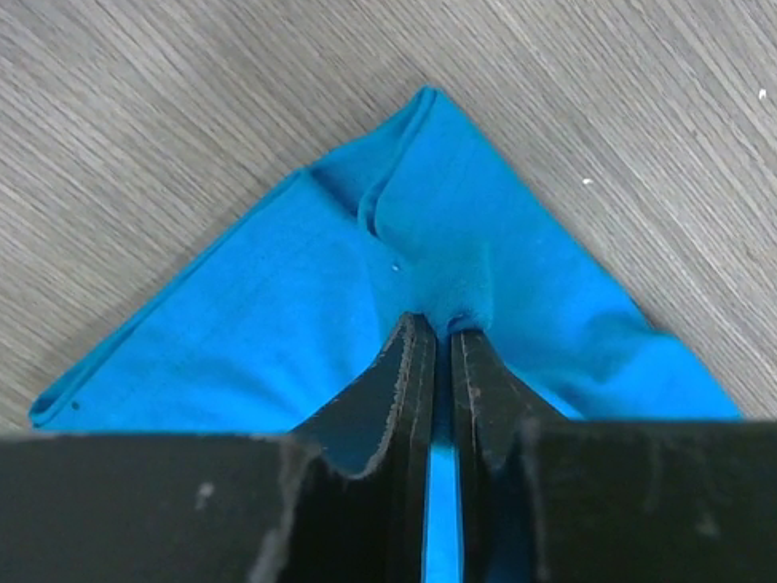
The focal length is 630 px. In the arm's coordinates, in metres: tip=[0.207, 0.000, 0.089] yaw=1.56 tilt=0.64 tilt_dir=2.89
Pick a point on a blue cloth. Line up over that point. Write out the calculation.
Blue cloth: pixel (412, 219)
Where the gripper would land: (408, 256)
Offset right in the picture ≈ 0.002 m
Offset up in the picture ≈ 0.013 m
Picture right, in the arm's axes = (cos(yaw), sin(yaw)) = (cos(1.56), sin(1.56)) = (0.011, 1.000)
Picture up, in the arm's axes = (-sin(yaw), cos(yaw)) = (-1.000, 0.011)
Move = offset right * picture right + offset up * picture up = 0.002 * (0.011, 1.000) + 0.013 * (-1.000, 0.011) = (-0.013, 0.002) m
Goal = tip + move = (0.207, 0.000) + (-0.013, 0.002) = (0.194, 0.002) m
Length of the move = sqrt((-0.013)^2 + 0.002^2) = 0.013 m
Lined up to begin with (within 0.02 m)? 0.013 < 0.02, so yes
